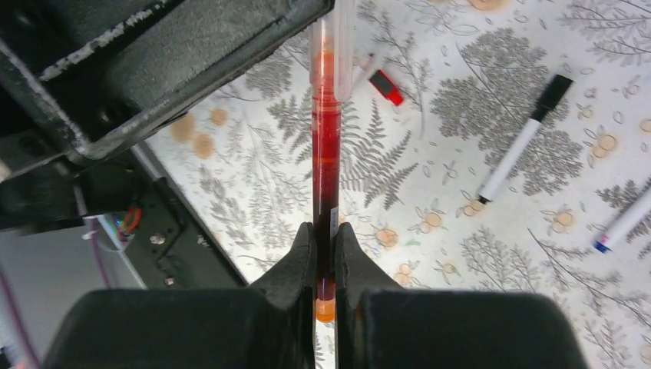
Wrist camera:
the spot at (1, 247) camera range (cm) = 56.4
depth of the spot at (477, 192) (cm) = 26.6
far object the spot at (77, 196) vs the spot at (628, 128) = spot at (77, 196)
